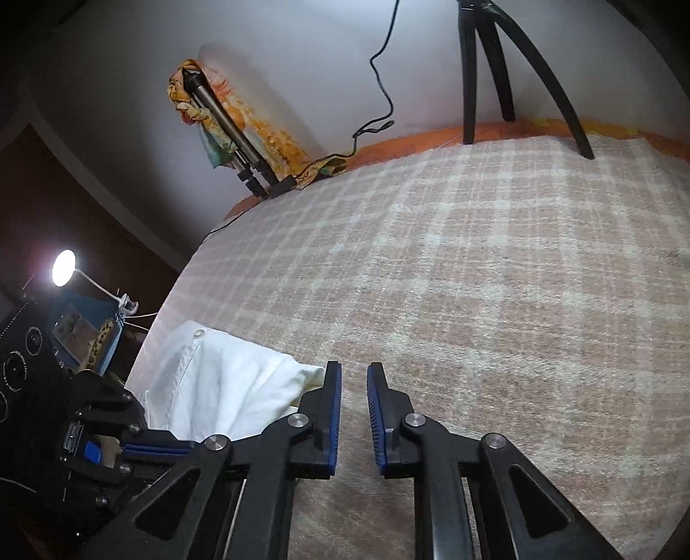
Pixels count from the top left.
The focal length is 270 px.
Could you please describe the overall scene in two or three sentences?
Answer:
A black two-jawed gripper reaches over a surface covered in cloth, with a folded white item lying to its left. At the back, dark stands and a black cable are set against a pale wall. On the far left, a small lamp is lit in a darker part of the room.
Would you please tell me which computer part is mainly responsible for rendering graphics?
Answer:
The graphics processor (GPU)
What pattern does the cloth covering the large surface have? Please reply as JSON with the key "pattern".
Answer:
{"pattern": "plaid"}
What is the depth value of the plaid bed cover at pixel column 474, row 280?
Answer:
About 13.6 centimetres.
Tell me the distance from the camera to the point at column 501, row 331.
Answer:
The camera is 11.1 centimetres from the point at column 501, row 331.
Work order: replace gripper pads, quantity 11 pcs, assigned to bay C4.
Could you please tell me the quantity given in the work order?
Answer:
11 pcs
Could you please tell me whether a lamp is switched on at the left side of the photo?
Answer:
Yes, a lamp is lit on the left side.
